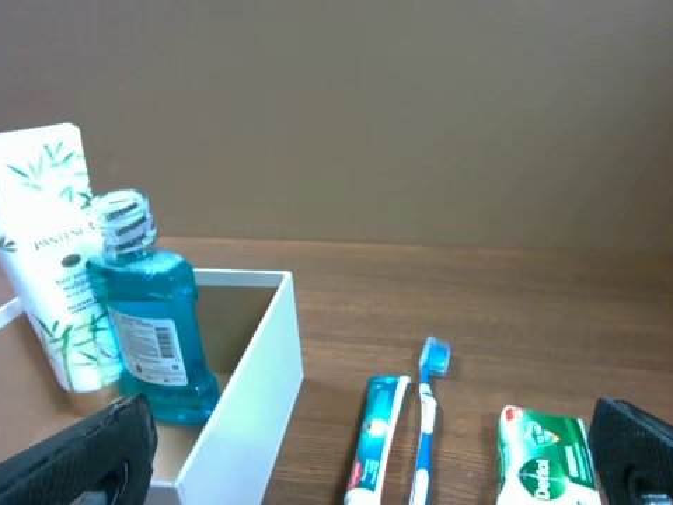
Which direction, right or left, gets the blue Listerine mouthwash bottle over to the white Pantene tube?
left

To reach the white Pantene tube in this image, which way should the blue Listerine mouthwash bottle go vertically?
up

